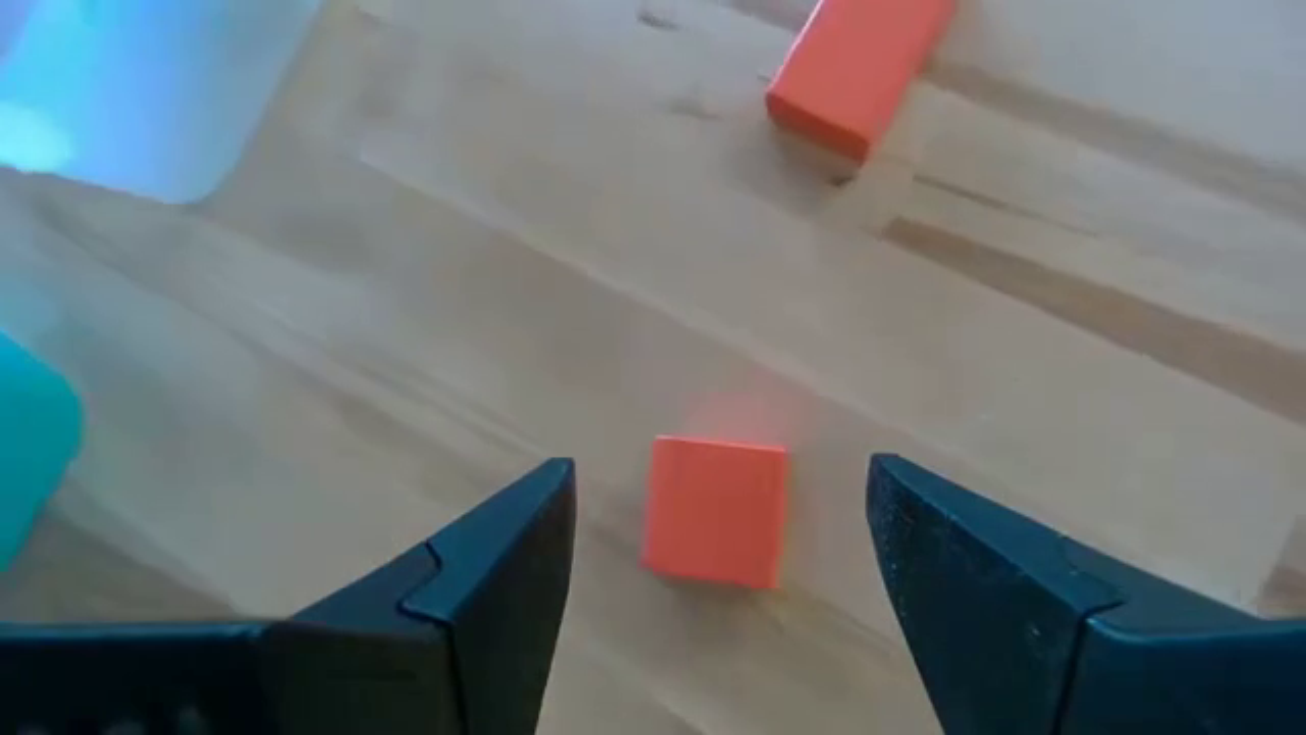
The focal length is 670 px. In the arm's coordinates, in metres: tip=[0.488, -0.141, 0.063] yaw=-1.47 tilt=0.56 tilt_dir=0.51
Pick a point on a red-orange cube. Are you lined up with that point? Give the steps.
Red-orange cube: at (717, 509)
Going straight down, the gripper lands at: (754, 478)
Gap right in the image: about -0.009 m
Gap up in the image: about -0.007 m
Image right, in the arm's axes = (cos(yaw), sin(yaw)) = (cos(-1.47), sin(-1.47)) = (0.101, -0.995)
Image up, in the arm's axes = (-sin(yaw), cos(yaw)) = (0.995, 0.101)
Move = gap right * image right + gap up * image up = -0.009 * (0.101, -0.995) + (-0.007) * (0.995, 0.101) = (-0.008, 0.008) m
Goal = tip + move = (0.488, -0.141) + (-0.008, 0.008) = (0.480, -0.133) m
Distance to move = sqrt((-0.008)^2 + 0.008^2) = 0.011 m
Lined up (within 0.02 m)? 0.011 < 0.02, so yes
